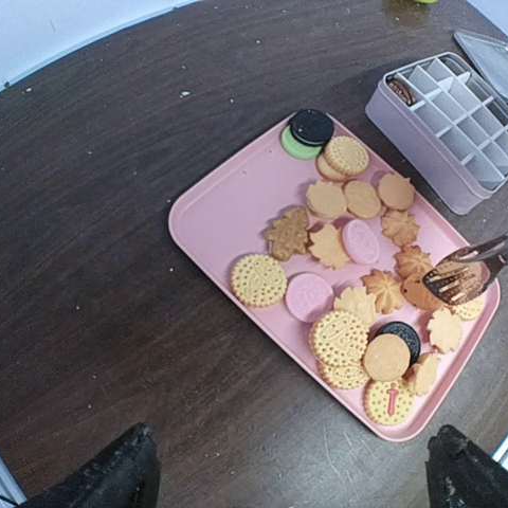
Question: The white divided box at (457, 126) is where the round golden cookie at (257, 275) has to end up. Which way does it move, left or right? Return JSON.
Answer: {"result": "right"}

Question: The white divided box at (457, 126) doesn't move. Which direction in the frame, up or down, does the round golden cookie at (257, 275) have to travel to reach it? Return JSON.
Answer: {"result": "up"}

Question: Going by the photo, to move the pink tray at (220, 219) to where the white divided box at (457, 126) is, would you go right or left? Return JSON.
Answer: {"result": "right"}

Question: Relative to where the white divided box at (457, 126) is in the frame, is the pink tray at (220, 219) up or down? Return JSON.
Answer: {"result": "down"}

